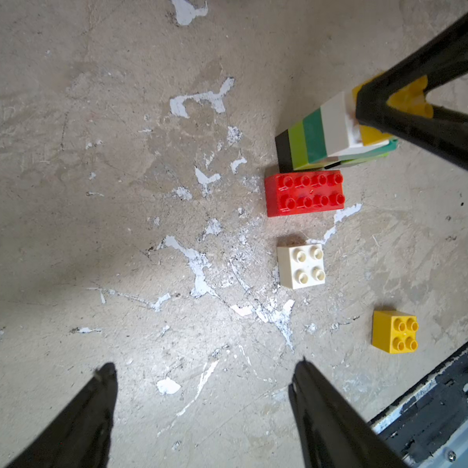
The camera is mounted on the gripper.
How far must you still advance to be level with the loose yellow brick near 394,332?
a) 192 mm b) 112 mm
b)
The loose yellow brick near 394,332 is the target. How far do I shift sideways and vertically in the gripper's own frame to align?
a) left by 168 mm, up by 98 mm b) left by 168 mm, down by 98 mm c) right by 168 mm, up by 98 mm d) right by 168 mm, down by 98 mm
d)
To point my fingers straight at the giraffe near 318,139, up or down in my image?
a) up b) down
a)
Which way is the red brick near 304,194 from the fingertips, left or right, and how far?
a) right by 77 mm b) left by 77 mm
a)
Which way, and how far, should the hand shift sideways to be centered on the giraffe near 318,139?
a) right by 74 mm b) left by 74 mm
a)
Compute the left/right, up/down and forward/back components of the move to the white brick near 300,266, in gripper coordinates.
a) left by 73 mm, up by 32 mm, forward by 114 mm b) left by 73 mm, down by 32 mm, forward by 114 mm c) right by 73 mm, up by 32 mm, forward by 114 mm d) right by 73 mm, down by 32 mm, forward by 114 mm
d)
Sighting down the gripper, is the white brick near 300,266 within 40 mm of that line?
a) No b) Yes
a)
